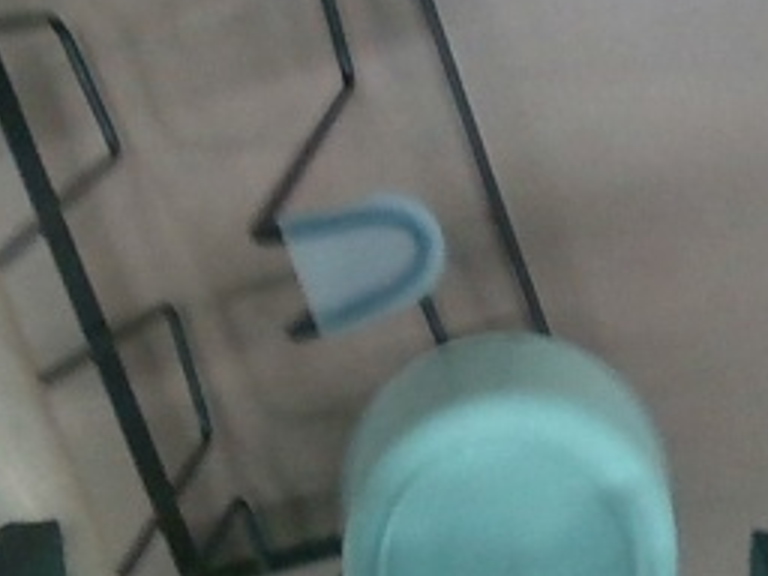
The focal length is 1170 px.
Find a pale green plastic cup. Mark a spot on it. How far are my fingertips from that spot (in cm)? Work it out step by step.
Where the fingertips would meet: pixel (417, 556), depth ≈ 16.4 cm
Pale green plastic cup: pixel (514, 532), depth ≈ 20.2 cm
Forward = object depth − fingertip depth = 20.2 − 16.4 = 3.8 cm
Right of the fingertips ≈ 1.4 cm
Down from the fingertips ≈ 1.0 cm
Straight-line distance = √(forward² + right² + down²) = √(3.8² + 1.4² + 1.0²) = 4.2 cm
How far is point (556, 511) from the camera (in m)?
0.20
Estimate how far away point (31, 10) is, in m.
0.34
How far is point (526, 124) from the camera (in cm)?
34.1
